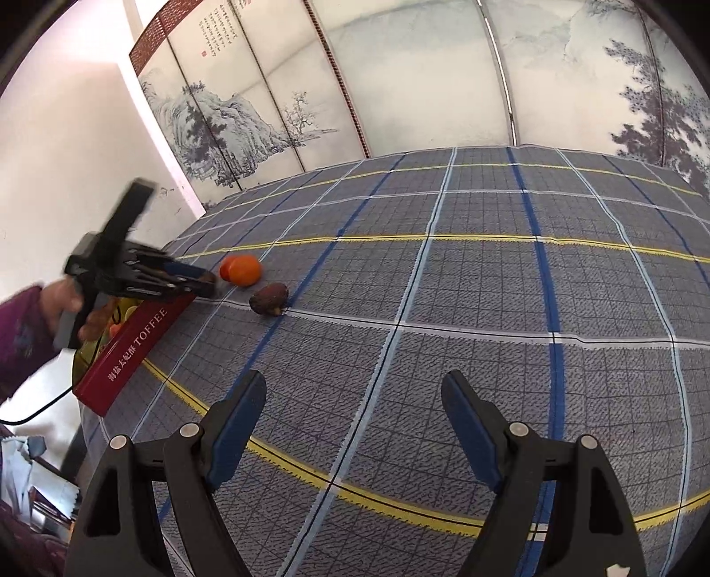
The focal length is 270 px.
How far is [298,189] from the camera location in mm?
530

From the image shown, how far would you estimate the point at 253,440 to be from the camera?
0.492ft

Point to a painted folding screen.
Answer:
(399, 80)

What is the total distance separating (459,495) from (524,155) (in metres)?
0.483

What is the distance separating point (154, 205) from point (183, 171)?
1.038ft

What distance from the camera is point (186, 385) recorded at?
0.674ft

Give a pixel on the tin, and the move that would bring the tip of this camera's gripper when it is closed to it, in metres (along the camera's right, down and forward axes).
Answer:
(133,350), offset (-0.274, 0.024, 0.125)

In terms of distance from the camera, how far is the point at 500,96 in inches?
20.59

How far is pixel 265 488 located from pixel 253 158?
151.4cm

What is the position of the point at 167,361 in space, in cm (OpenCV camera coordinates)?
(-20.3, 6.5, 24.5)

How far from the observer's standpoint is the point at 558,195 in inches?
9.26

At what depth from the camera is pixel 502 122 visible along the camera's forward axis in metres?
0.579

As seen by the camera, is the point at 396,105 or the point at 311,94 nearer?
the point at 396,105

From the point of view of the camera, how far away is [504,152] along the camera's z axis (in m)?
0.372

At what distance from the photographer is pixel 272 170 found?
50.33 inches

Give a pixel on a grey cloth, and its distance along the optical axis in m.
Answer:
(466, 284), 0.191 m

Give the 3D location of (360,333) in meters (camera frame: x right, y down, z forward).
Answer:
(0.005, 0.022, 0.190)

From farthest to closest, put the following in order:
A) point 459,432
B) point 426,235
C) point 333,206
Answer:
point 333,206 > point 426,235 > point 459,432

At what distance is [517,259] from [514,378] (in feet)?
0.355

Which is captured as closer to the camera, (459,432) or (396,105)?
(459,432)
